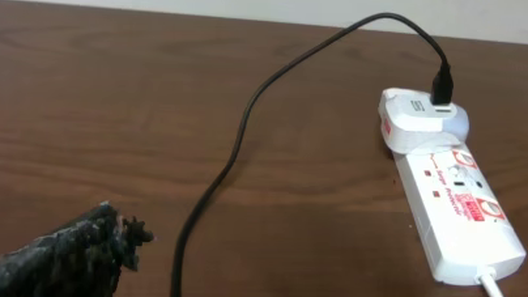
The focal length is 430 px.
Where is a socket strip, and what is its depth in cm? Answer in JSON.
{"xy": [462, 203], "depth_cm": 30.9}
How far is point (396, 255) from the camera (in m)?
0.295
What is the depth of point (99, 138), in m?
0.359
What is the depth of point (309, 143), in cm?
38.8
